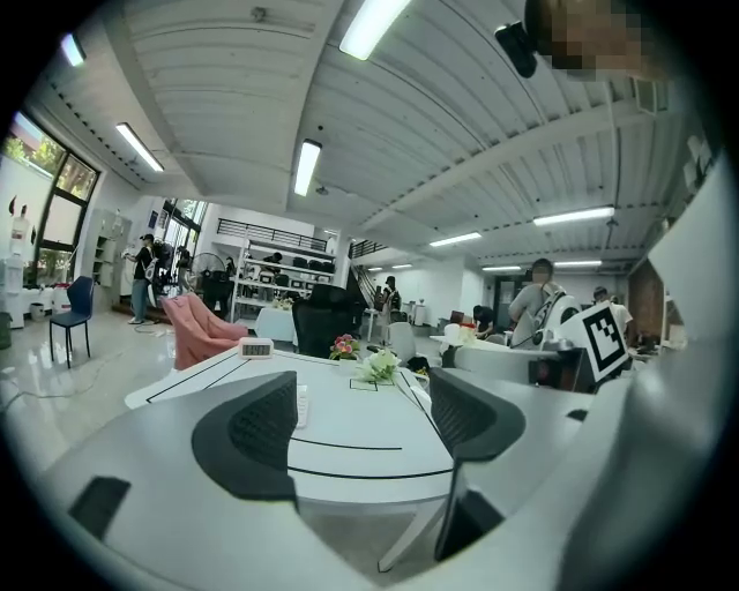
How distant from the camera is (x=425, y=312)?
4.878 m

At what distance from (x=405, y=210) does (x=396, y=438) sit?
11.597 feet

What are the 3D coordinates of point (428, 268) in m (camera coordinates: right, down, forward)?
(1.799, -0.655, 4.883)

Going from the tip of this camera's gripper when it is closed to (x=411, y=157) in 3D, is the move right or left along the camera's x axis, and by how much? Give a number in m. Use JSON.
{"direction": "right", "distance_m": 0.553}

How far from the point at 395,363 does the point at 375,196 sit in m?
3.019

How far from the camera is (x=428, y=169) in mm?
1994

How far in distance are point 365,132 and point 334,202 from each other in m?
1.804

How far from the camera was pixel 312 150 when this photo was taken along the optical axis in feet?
4.849

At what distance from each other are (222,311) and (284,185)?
2358mm

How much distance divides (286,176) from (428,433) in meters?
3.272

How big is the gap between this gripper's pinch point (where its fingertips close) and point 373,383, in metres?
0.556

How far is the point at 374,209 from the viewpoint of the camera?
3350 mm

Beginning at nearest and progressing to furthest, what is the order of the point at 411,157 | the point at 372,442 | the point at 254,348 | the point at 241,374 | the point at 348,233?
the point at 372,442
the point at 241,374
the point at 254,348
the point at 411,157
the point at 348,233

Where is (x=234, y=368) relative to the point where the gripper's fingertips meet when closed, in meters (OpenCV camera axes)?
(-0.464, 0.217, 0.377)

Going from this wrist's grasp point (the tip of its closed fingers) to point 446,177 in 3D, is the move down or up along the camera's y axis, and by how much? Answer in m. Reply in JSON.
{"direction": "up", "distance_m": 1.584}

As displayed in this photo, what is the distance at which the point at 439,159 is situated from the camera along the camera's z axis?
178.3 cm

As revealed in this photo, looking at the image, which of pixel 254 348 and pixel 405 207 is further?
pixel 405 207

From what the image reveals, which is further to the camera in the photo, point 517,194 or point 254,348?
point 517,194

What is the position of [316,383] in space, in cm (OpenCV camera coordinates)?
(-16.9, 31.5, 53.5)

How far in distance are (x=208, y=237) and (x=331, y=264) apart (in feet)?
12.054

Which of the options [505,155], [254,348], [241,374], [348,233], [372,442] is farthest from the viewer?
[348,233]

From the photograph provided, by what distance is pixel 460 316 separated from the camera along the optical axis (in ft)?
14.305

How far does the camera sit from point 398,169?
2.106m

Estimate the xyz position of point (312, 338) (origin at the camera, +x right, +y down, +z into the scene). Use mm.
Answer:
(-375, 329, 1139)

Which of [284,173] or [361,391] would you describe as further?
[284,173]

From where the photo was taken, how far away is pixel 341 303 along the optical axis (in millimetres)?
1292

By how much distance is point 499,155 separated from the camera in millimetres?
1319
